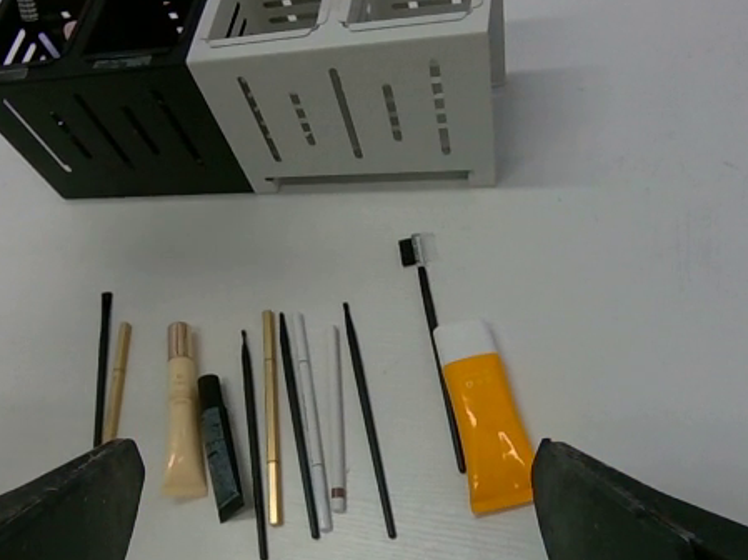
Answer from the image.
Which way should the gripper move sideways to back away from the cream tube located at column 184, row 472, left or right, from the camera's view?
right
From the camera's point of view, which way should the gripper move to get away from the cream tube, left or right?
right
